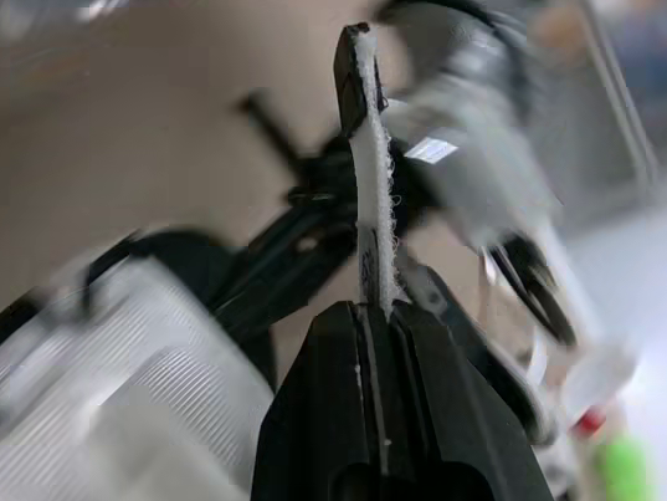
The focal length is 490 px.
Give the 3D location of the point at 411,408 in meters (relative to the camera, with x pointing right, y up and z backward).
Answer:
(0.010, -0.020, -0.062)

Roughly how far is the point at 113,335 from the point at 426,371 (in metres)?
0.098

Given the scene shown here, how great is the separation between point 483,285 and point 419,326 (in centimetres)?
41.2

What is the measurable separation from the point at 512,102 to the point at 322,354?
0.170 meters

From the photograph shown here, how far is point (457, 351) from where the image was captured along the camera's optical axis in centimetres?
7.3

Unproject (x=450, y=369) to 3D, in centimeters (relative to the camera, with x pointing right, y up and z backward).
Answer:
(1.6, -1.7, -6.8)

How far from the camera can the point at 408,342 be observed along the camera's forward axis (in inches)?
2.87

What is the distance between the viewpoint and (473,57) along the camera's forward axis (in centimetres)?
20.4

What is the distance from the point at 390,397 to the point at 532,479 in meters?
0.020

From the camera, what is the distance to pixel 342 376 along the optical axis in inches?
2.60

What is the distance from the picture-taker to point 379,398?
6.4cm

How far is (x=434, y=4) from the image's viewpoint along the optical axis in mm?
211

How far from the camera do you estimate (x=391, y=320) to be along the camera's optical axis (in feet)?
0.261

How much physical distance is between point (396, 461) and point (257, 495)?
1.7 centimetres

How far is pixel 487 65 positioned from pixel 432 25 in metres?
0.029

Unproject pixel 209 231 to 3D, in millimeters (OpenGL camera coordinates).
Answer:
(-51, 8, -200)

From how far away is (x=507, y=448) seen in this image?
0.197ft

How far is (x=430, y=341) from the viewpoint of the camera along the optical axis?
0.073m
